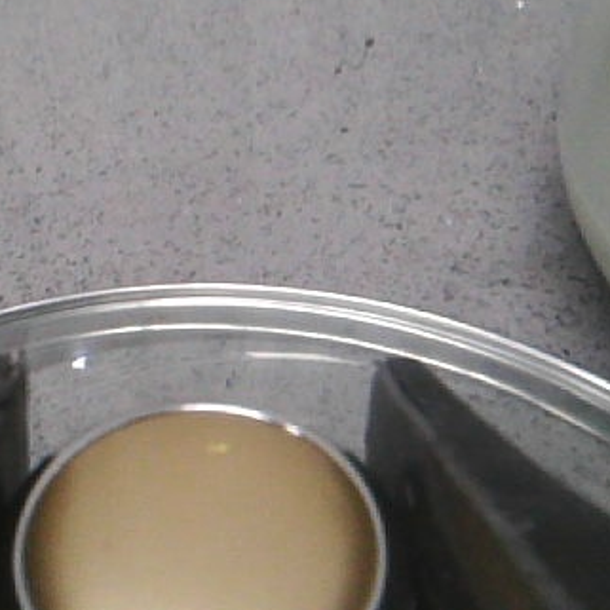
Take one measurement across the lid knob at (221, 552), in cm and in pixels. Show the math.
Actual size ≈ 3.5 cm
Edge pixels: (12, 552), (392, 552)
Size in the image = 392 - 12 = 380 px
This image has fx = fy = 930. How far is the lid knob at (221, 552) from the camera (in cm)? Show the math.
Depth = focal length * actual size / size in the image = 930 * 3.5 / 380 = 8.6 cm
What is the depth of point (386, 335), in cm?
22.8
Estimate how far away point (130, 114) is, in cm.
34.0
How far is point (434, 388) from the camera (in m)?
0.104
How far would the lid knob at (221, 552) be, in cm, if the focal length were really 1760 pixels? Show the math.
Depth = focal length * actual size / size in the image = 1760 * 3.5 / 380 = 16.2 cm
